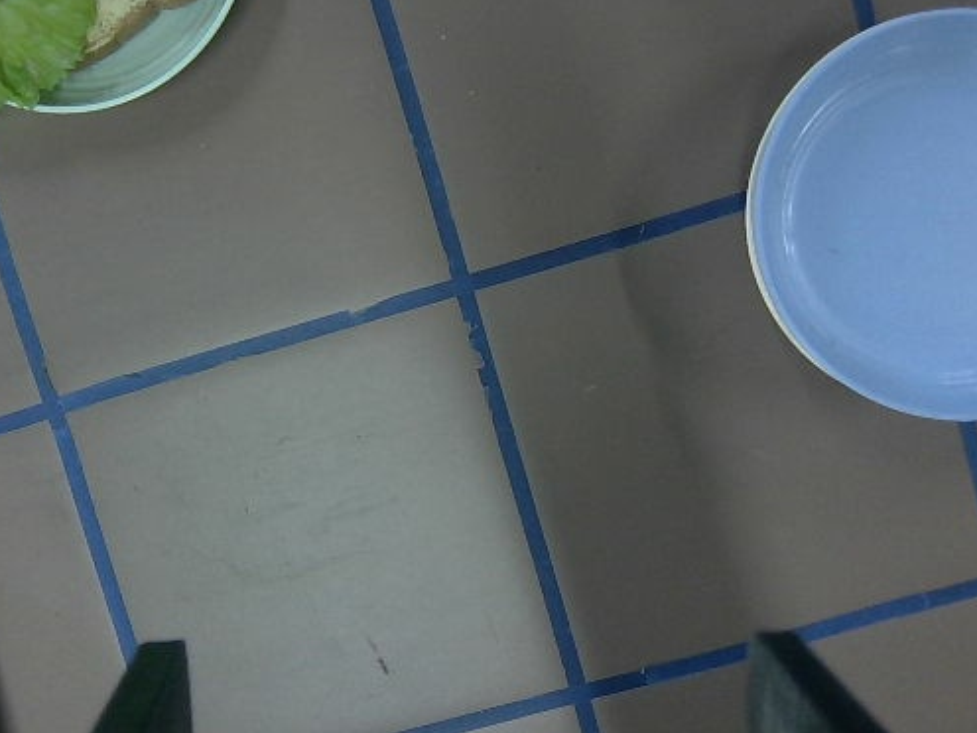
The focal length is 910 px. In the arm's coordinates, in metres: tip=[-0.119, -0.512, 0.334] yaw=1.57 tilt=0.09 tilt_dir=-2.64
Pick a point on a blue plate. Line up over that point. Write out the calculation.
Blue plate: pixel (883, 182)
Where the gripper would land: (446, 409)
Gap right in the picture ≈ 0.232 m
Gap up in the picture ≈ 0.118 m
Picture right, in the arm's axes = (cos(yaw), sin(yaw)) = (cos(1.57), sin(1.57)) = (0.001, 1.000)
Picture up, in the arm's axes = (-sin(yaw), cos(yaw)) = (-1.000, 0.001)
Move = gap right × picture right + gap up × picture up = 0.232 × (0.001, 1.000) + 0.118 × (-1.000, 0.001) = (-0.118, 0.232) m
Target = tip + move = (-0.119, -0.512) + (-0.118, 0.232) = (-0.237, -0.280) m
Length of the move = √((-0.118)² + 0.232²) = 0.260 m
Lined up before moving (within 0.02 m)? 0.260 ≥ 0.02, so no
